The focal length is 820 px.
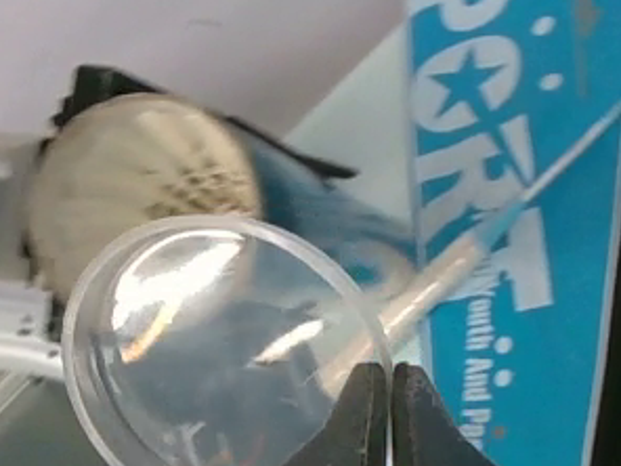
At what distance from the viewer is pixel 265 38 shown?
861 mm

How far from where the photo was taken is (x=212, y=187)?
224mm

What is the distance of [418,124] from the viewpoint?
28.19 inches

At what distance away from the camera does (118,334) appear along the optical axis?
150 millimetres

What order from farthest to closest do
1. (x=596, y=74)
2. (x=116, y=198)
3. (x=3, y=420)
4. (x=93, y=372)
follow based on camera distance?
(x=3, y=420), (x=596, y=74), (x=116, y=198), (x=93, y=372)

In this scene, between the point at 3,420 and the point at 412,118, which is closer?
the point at 412,118

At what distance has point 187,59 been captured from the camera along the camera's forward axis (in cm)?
85.1

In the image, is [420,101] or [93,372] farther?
[420,101]

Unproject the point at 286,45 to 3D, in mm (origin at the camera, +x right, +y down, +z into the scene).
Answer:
(-23, -195, 873)

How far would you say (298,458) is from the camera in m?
0.10

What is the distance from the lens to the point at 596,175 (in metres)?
0.57

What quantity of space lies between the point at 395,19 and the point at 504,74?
0.24m

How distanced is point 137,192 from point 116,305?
87 mm

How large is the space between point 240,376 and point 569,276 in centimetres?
44.2

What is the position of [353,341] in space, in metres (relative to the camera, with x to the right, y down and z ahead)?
(0.008, 0.019, 0.146)

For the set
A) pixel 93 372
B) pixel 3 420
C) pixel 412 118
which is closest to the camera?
pixel 93 372

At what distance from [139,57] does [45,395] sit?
1.289ft

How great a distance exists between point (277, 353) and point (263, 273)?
15 millimetres

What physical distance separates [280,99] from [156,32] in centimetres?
15.3

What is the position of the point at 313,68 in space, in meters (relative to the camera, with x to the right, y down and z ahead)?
(0.005, -0.177, 0.901)

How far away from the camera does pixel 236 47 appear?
0.86 m

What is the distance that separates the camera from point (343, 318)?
146mm
